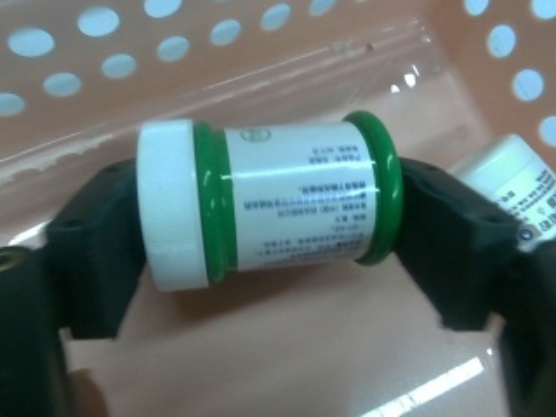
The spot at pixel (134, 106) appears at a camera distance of 4.3 in.
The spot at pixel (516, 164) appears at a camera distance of 3.7 in.
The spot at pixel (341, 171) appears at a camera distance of 3.0 in.
